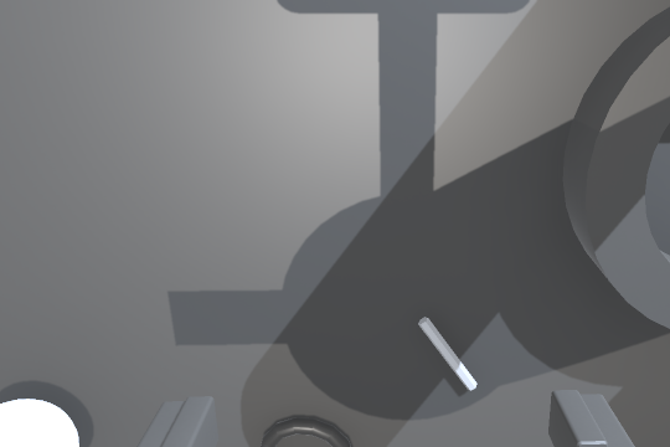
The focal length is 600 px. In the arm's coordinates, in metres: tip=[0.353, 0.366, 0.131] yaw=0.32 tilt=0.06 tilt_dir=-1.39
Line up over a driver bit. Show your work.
Driver bit: at (447, 353)
Spot straight below the gripper: (383, 308)
Offset right in the image ~ 0.024 m
Offset up in the image ~ -0.017 m
Image right, in the arm's axes = (cos(yaw), sin(yaw)) = (cos(0.32), sin(0.32)) = (0.949, 0.315)
Image up, in the arm's axes = (-sin(yaw), cos(yaw)) = (-0.315, 0.949)
Move = offset right * image right + offset up * image up = 0.024 * (0.949, 0.315) + (-0.017) * (-0.315, 0.949) = (0.028, -0.009) m
Goal = tip + move = (0.353, 0.366) + (0.028, -0.009) = (0.381, 0.357) m
Distance to move = sqrt(0.028**2 + (-0.009)**2) = 0.029 m
Already lined up (within 0.02 m)? 0.029 >= 0.02, so no
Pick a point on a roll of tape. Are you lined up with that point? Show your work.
Roll of tape: at (622, 160)
Spot straight below the gripper: (383, 308)
Offset right in the image ~ 0.072 m
Offset up in the image ~ 0.061 m
Image right, in the arm's axes = (cos(yaw), sin(yaw)) = (cos(0.32), sin(0.32)) = (0.949, 0.315)
Image up, in the arm's axes = (-sin(yaw), cos(yaw)) = (-0.315, 0.949)
Move = offset right * image right + offset up * image up = 0.072 * (0.949, 0.315) + 0.061 * (-0.315, 0.949) = (0.049, 0.081) m
Goal = tip + move = (0.353, 0.366) + (0.049, 0.081) = (0.402, 0.447) m
Distance to move = sqrt(0.049**2 + 0.081**2) = 0.095 m
Lined up (within 0.02 m)? 0.095 >= 0.02, so no
